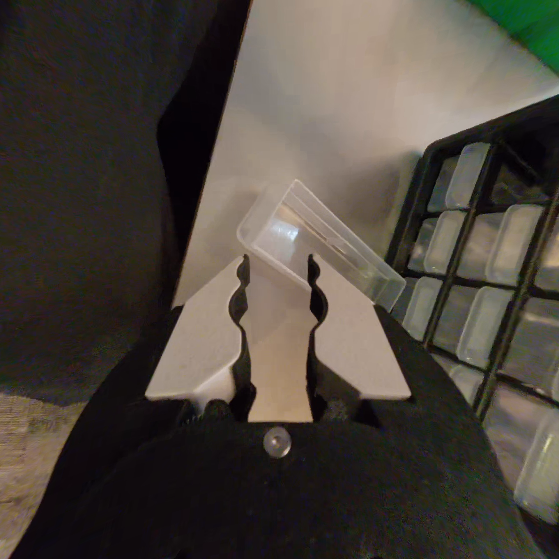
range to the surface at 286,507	4.1 centimetres
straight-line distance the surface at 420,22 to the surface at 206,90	22.1 centimetres
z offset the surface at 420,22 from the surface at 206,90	5.5 centimetres
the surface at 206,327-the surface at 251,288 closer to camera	The surface at 206,327
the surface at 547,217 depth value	15.0 centimetres
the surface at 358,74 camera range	20.5 centimetres
